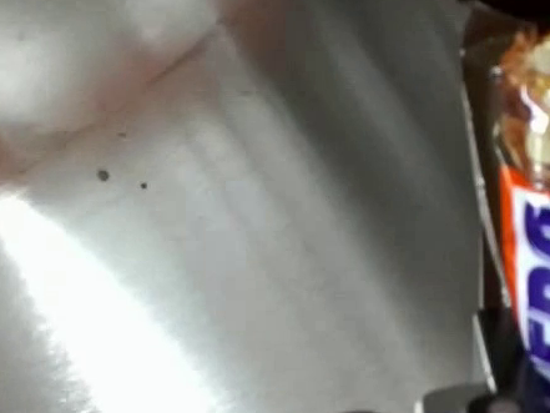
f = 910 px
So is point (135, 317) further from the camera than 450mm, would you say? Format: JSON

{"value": false}

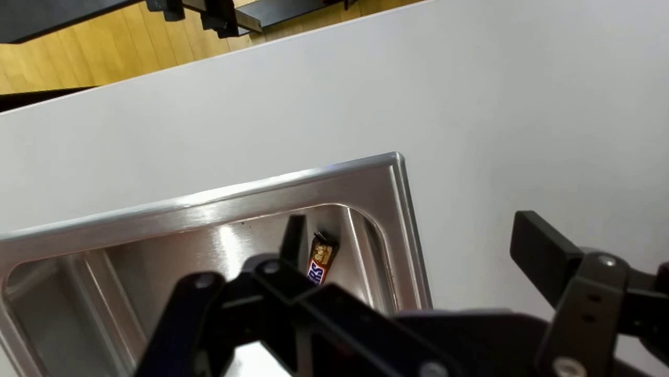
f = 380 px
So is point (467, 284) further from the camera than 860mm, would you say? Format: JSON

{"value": false}

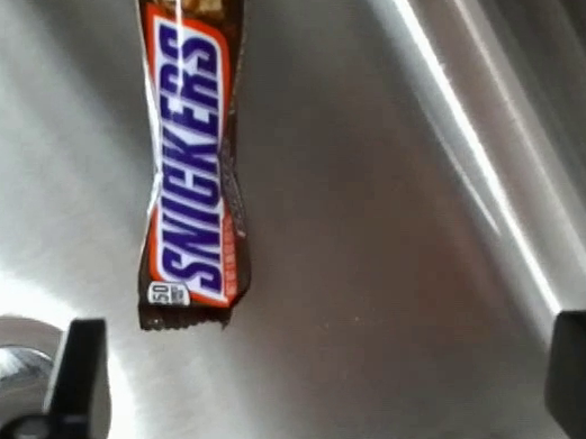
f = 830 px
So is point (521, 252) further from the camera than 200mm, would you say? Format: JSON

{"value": true}

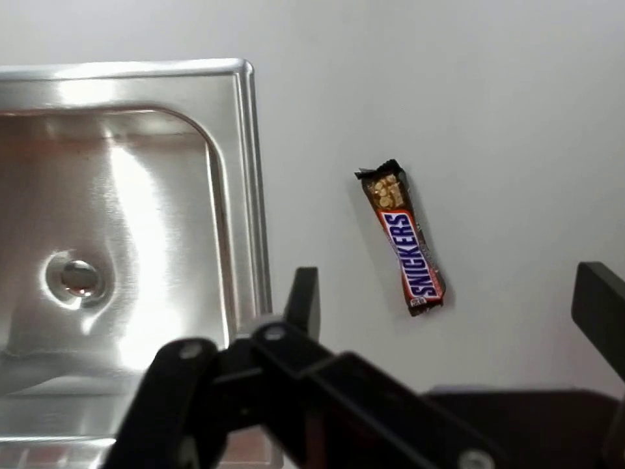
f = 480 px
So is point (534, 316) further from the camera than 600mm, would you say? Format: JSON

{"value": false}

